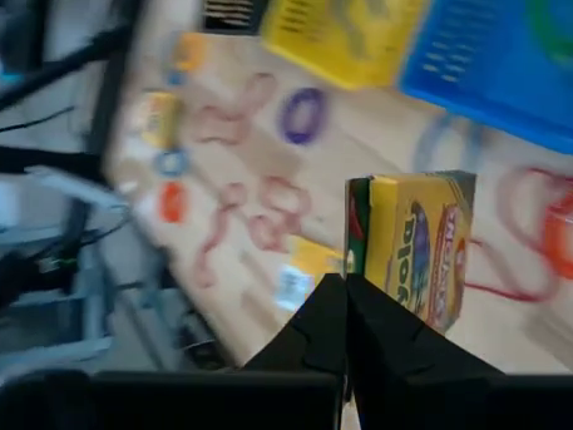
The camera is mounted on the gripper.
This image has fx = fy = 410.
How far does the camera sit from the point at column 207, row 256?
497 millimetres

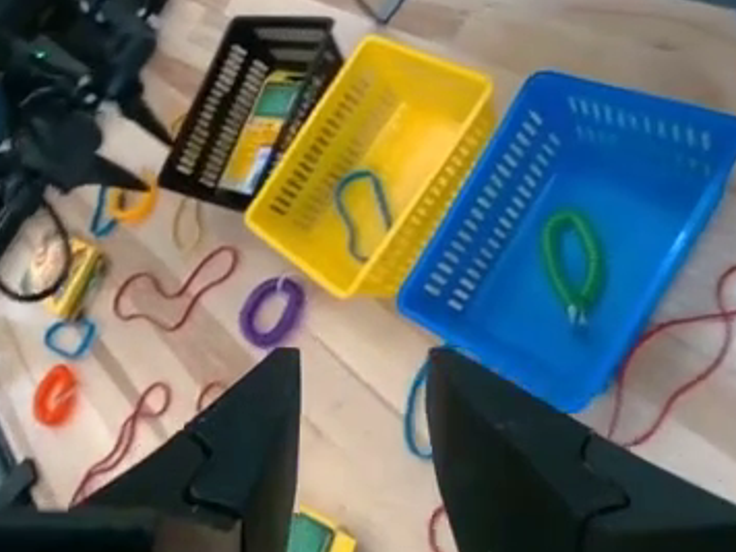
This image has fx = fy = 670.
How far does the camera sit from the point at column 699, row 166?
352 millimetres

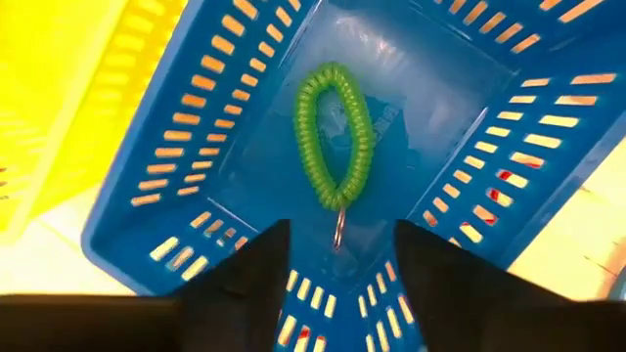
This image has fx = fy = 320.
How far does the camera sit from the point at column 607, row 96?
81 millimetres

